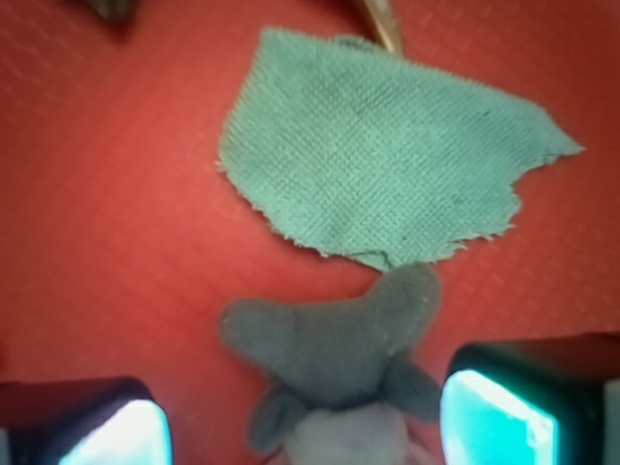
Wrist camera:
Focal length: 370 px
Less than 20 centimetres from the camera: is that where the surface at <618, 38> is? Yep.
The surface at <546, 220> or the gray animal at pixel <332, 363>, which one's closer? The gray animal at pixel <332, 363>.
